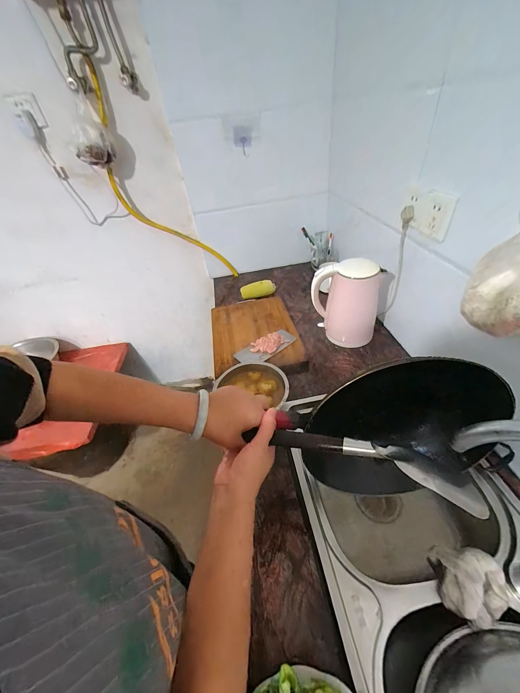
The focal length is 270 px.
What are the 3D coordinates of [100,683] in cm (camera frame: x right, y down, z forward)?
(-8.8, 18.7, 14.7)

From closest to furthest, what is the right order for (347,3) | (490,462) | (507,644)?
1. (507,644)
2. (490,462)
3. (347,3)

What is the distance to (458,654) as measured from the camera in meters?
0.37

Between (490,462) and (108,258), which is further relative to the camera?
(108,258)

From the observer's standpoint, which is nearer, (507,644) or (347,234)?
(507,644)

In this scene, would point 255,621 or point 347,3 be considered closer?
point 255,621

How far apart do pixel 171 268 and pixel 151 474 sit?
1.17 metres

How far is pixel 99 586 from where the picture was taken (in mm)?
201

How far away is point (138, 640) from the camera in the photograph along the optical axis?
0.626 feet

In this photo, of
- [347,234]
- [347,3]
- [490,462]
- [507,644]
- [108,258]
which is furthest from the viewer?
[108,258]

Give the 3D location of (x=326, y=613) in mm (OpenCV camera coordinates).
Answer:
(107, 427, 424)

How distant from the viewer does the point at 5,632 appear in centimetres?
13.2

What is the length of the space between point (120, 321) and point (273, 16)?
138.9cm

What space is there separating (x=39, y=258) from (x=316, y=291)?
1378 mm

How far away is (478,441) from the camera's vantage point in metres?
0.33

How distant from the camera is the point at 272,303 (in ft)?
3.33

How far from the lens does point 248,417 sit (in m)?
0.38

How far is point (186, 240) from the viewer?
120.3 centimetres

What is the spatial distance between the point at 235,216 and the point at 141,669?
126.1 cm

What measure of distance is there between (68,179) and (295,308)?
105.7 centimetres

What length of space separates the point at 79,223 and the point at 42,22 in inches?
24.56

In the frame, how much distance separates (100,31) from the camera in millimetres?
1100

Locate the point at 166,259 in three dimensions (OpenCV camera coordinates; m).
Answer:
(-0.452, -0.425, 1.286)
